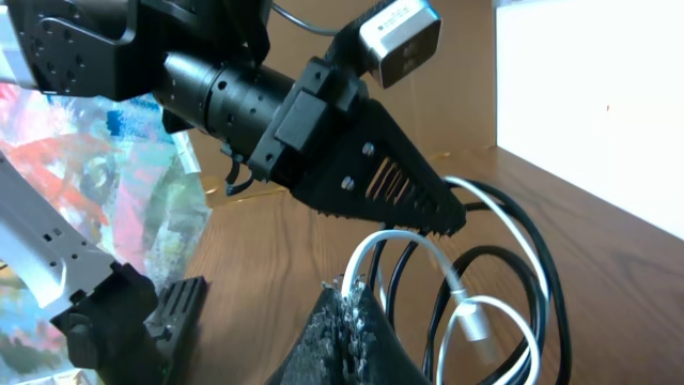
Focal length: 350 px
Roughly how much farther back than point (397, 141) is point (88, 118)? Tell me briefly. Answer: Roughly 65.3 cm.
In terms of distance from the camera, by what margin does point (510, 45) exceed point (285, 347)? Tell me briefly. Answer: Approximately 36.2 cm.
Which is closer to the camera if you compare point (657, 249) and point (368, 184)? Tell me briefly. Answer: Going with point (368, 184).
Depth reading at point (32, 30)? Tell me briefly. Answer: That's 19.2 cm.
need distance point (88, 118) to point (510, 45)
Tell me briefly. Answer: About 103.1 cm, straight-line.
